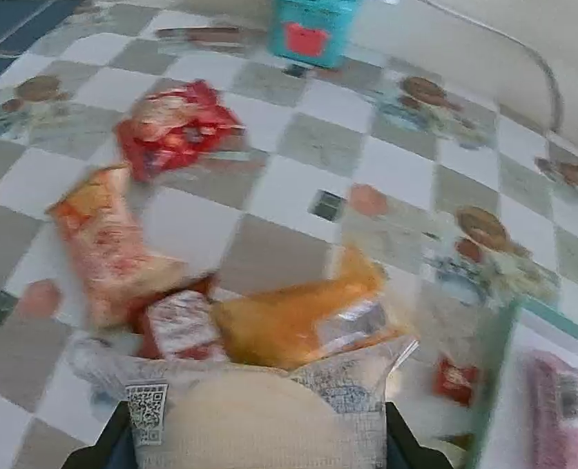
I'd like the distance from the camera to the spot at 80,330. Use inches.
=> About 9.2 inches
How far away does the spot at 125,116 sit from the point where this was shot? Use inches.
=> About 13.4 inches
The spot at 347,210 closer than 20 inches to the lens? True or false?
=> True
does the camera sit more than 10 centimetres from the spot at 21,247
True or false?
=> True
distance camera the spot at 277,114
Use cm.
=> About 36.3 centimetres
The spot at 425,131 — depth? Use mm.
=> About 386 millimetres
